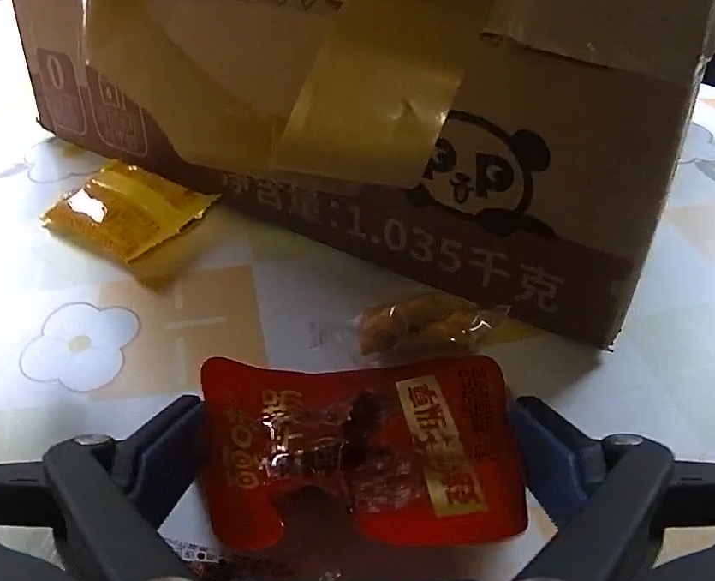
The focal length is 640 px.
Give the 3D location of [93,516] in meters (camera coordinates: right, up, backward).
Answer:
(-0.033, -0.029, -0.072)

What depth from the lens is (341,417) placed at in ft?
0.444

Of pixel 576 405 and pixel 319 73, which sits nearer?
pixel 319 73

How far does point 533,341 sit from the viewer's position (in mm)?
193

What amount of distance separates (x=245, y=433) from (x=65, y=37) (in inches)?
7.96

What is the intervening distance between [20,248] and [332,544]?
180 millimetres

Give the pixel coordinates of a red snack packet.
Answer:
[365, 461]

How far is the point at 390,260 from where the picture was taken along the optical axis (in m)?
0.214

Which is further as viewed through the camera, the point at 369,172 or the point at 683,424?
the point at 683,424

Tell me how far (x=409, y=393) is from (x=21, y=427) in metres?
0.118

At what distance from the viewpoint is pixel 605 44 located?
13.1cm

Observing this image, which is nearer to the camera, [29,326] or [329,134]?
[329,134]

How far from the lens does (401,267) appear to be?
0.213 m

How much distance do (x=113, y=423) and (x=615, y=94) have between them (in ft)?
0.525

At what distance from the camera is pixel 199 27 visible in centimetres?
19.1

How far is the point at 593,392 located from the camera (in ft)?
0.582

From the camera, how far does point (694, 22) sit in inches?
4.64

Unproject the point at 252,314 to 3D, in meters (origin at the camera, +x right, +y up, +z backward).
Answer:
(-0.034, -0.008, -0.207)
